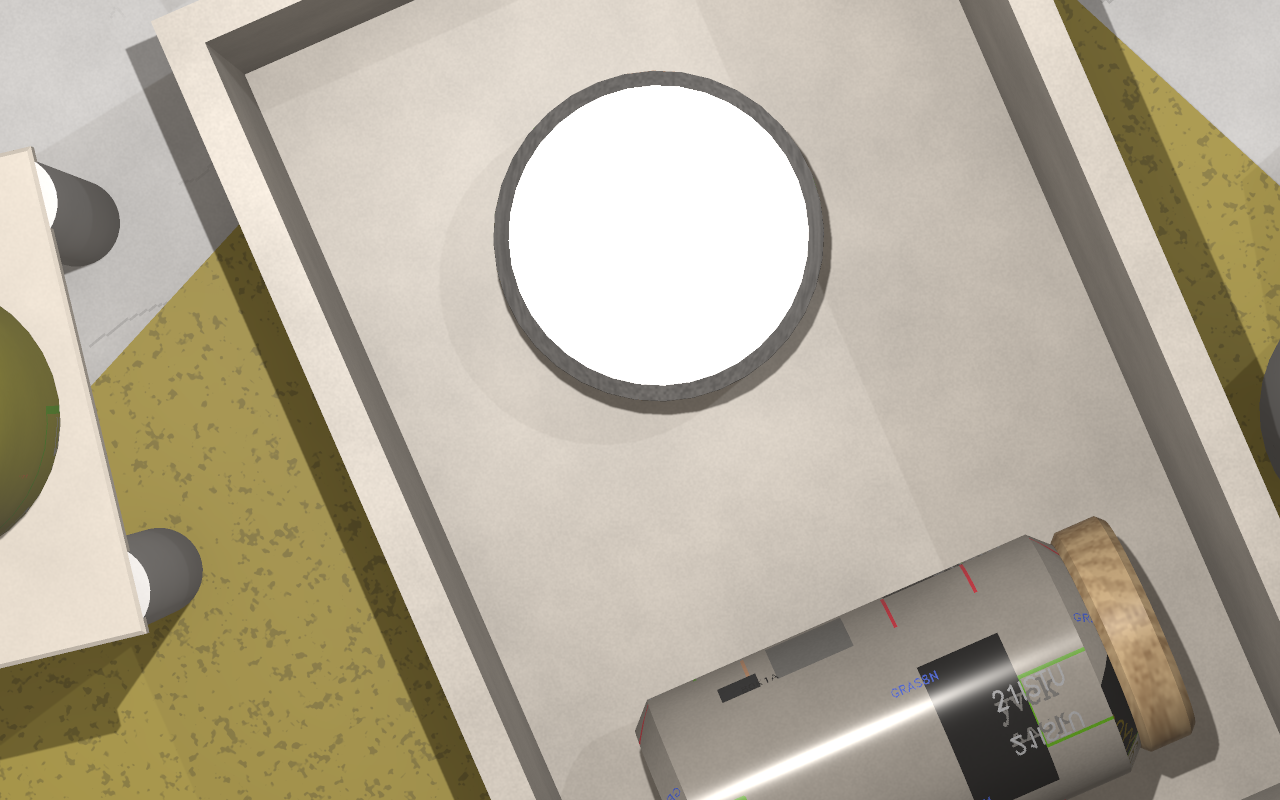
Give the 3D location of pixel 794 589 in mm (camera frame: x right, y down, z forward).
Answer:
(41, 50, 1277)

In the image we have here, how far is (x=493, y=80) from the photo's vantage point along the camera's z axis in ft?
4.190

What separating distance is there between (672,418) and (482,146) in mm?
87

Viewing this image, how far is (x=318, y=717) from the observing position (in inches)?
50.41

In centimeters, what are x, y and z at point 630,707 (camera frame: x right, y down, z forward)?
(-0.2, 8.1, 127.7)

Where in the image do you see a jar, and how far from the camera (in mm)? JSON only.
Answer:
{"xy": [940, 690], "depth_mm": 1212}

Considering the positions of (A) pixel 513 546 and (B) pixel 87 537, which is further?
(A) pixel 513 546

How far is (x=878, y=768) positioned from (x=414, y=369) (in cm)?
16.9

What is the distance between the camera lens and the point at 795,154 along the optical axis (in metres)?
1.245

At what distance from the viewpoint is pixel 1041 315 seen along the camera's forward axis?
127.7 centimetres

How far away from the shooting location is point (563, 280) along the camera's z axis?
1.242 meters

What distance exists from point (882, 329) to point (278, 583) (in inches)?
6.81

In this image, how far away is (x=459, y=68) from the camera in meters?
1.277

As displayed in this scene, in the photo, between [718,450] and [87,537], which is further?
[718,450]

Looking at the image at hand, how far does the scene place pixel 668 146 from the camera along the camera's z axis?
124.2 centimetres

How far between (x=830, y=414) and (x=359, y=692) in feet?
0.474

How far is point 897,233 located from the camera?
4.190 ft
